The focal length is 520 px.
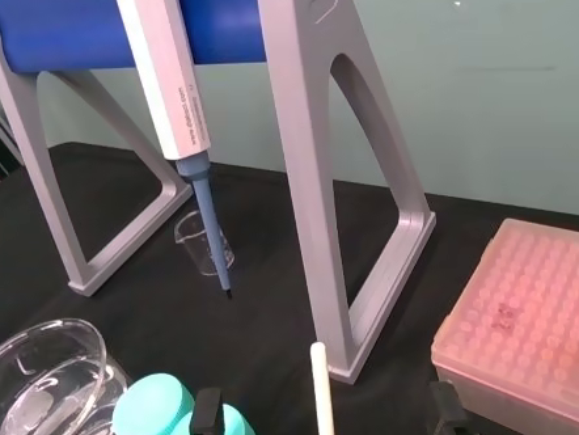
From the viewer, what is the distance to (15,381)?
28.2cm

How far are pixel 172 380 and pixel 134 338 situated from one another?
223 millimetres

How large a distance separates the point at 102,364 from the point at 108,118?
30.2cm

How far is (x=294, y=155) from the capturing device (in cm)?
27.5

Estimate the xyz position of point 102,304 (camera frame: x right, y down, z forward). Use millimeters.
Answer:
(-176, 82, 487)

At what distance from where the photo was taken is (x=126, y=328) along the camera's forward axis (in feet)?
1.489

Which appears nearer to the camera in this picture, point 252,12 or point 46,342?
point 252,12

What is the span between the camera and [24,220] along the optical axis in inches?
26.04

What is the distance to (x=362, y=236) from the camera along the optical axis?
1.488ft

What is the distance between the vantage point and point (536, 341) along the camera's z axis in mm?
271

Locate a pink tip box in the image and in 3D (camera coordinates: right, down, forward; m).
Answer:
[540, 330], at (0.136, 0.061, 0.276)

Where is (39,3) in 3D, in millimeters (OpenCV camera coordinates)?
(-170, -146, 351)

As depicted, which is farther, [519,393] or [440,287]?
[440,287]

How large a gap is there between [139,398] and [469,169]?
2.186ft

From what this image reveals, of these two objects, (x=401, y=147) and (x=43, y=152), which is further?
(x=43, y=152)

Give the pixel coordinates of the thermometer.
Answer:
(324, 422)

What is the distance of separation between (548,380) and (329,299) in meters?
0.125

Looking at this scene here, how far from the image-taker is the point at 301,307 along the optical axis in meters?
0.412

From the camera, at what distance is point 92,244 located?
0.579 m
